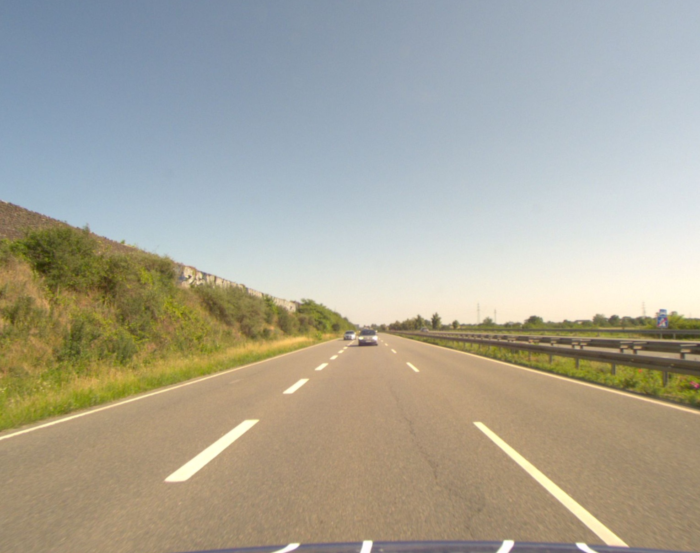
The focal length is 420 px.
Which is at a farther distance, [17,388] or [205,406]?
[17,388]

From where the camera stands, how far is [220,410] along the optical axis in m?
8.87

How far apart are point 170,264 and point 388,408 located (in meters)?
22.7

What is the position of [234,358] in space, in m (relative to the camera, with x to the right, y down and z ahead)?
(-5.55, 4.02, 20.01)

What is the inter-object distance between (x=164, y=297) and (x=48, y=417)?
14728 millimetres

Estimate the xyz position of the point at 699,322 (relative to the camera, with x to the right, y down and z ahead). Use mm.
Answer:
(27885, 3668, 31758)

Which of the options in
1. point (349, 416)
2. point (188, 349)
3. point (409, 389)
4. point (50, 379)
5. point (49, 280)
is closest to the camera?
point (349, 416)

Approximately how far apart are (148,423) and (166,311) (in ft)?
54.1

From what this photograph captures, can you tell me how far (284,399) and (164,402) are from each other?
314cm

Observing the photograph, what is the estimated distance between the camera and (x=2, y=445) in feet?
22.2

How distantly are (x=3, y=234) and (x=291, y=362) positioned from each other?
13.4 m

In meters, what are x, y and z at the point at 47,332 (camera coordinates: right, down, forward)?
(-10.05, 1.93, 14.24)

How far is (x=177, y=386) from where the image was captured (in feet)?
44.9

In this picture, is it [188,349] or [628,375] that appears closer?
[628,375]

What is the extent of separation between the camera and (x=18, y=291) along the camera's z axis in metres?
15.1

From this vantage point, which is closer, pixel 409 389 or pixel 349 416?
pixel 349 416

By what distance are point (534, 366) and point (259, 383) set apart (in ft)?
31.2

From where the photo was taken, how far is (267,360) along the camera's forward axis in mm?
24697

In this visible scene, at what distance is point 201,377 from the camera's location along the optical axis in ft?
51.9

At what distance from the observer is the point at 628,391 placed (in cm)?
879

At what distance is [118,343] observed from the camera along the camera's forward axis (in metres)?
16.6

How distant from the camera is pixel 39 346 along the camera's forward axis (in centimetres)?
1369

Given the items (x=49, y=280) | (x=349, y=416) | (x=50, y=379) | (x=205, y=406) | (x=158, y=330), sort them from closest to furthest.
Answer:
(x=349, y=416)
(x=205, y=406)
(x=50, y=379)
(x=49, y=280)
(x=158, y=330)
